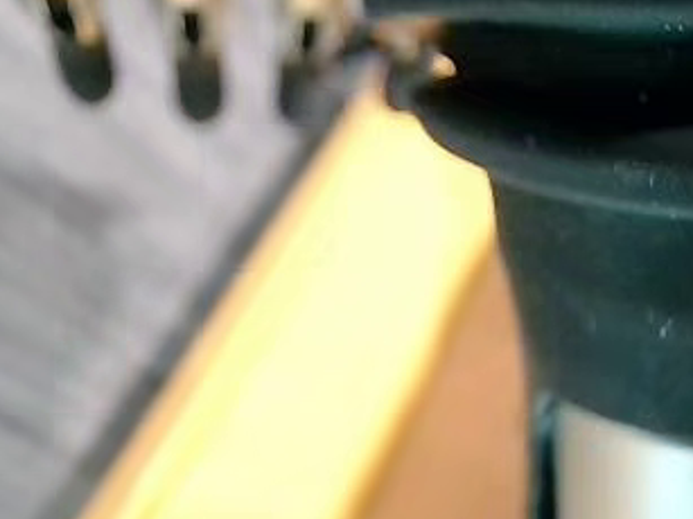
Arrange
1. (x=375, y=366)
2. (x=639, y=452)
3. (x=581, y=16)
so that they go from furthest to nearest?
(x=375, y=366)
(x=639, y=452)
(x=581, y=16)

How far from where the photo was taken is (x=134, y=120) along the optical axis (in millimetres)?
615

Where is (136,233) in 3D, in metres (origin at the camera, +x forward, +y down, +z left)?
(0.621, -0.024, 0.200)

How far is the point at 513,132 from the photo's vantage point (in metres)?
0.07

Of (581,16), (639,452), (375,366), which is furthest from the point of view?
(375,366)

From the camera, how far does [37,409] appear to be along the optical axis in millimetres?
565

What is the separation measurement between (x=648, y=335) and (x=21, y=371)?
1.915ft

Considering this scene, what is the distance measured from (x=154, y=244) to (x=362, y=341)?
0.813 ft

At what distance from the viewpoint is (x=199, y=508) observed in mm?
434

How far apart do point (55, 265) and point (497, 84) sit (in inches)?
22.48

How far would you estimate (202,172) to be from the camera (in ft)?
2.18

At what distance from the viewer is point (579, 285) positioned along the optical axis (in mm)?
75

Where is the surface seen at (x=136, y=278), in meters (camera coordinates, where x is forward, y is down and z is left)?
(0.623, 0.019, 0.200)

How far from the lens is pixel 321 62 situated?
0.498 feet

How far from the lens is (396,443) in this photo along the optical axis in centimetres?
51.5

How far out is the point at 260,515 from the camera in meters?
0.45

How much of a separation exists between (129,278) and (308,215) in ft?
0.73

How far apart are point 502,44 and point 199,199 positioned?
2.041ft

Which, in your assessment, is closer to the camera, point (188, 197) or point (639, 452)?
point (639, 452)

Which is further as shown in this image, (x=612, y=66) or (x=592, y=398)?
(x=592, y=398)

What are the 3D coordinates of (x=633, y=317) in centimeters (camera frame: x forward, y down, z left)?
(7.2, 0.6, -2.7)

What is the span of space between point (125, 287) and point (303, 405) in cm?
24.1

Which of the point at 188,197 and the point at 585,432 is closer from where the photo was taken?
the point at 585,432
